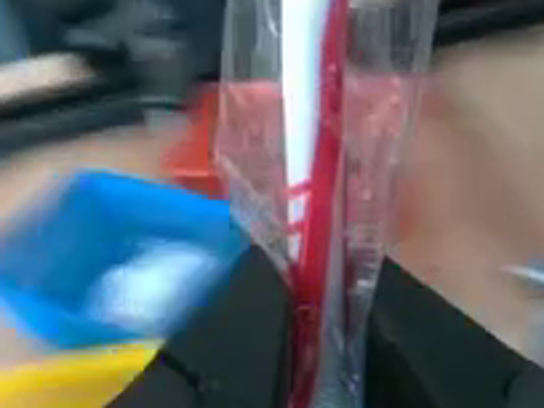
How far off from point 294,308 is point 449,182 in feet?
1.683

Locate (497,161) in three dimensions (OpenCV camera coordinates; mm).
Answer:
(154, -30, 598)

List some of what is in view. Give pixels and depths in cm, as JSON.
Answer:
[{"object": "blue tray", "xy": [97, 254], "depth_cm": 58.2}]

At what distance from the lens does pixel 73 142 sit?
2.429 ft

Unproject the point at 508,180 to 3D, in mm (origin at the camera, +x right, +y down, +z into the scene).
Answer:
(156, -17, 579)

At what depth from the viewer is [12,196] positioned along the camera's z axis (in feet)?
2.267

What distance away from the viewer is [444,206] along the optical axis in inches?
22.51

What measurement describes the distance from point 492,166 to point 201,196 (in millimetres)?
205

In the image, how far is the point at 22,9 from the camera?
1891 millimetres

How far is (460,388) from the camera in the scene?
0.232 feet

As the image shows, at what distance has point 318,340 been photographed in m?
0.097

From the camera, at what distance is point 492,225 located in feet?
1.796

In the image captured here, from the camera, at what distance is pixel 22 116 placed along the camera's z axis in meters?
0.775
